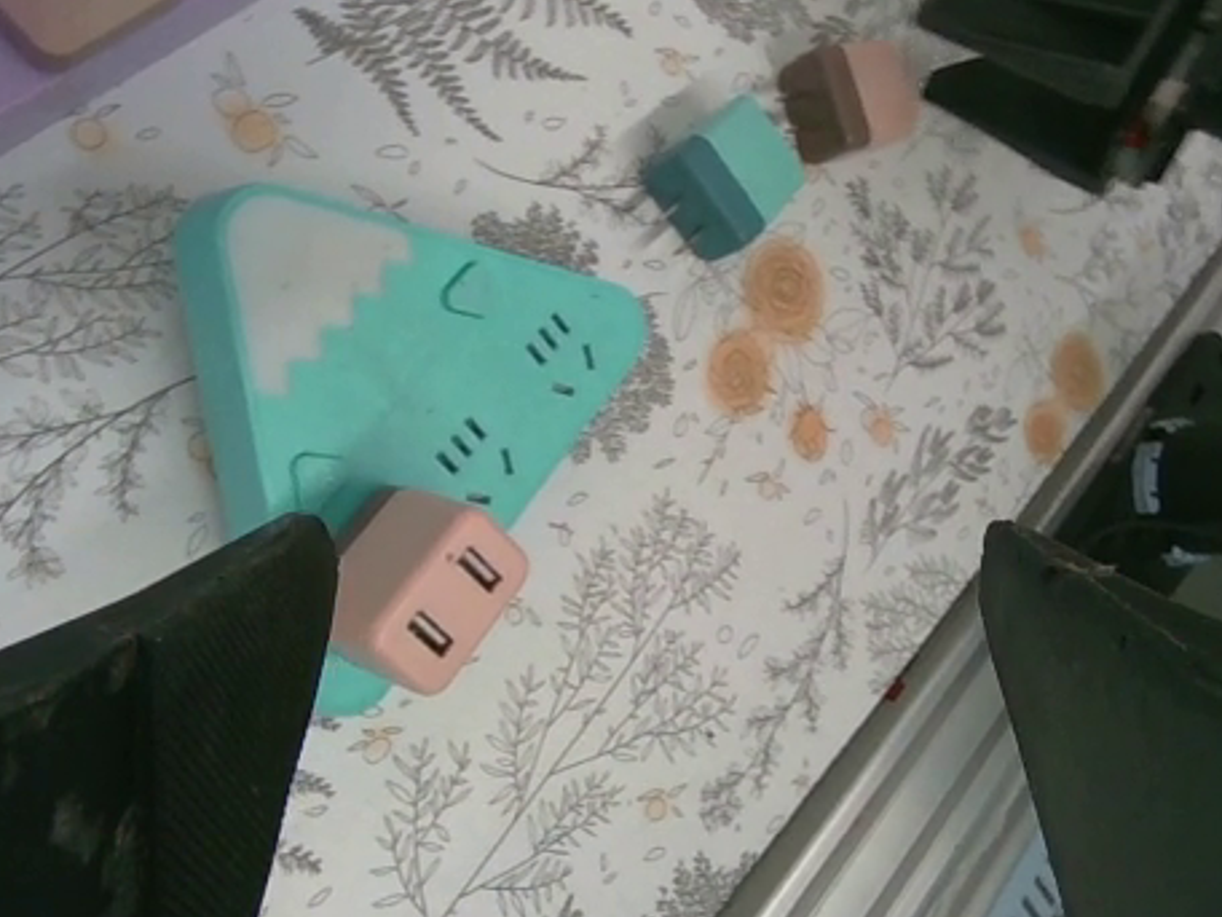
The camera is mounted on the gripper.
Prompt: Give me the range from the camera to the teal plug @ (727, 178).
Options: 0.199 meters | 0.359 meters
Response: 0.359 meters

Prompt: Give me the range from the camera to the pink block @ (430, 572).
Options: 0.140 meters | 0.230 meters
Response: 0.230 meters

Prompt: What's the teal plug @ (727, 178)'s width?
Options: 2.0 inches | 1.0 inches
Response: 2.0 inches

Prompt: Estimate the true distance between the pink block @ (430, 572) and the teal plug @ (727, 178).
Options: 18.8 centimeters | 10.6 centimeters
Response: 18.8 centimeters

